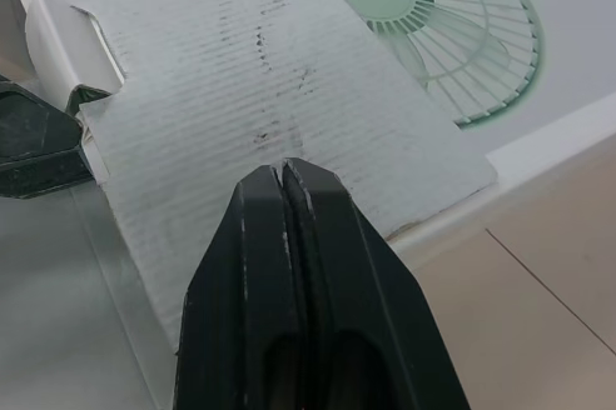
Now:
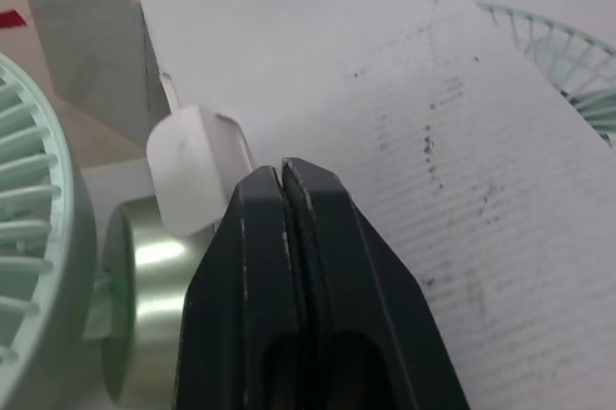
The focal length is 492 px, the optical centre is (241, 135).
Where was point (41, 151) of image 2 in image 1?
moved
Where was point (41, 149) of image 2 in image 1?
moved
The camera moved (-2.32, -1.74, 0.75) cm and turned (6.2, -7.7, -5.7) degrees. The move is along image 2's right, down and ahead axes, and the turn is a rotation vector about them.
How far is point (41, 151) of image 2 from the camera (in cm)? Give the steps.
Match in image 1: it moved, so can't triangulate
Depth by eye ~ 11.3 cm
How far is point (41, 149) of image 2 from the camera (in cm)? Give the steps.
Match in image 1: it moved, so can't triangulate
Depth by eye ~ 11.3 cm
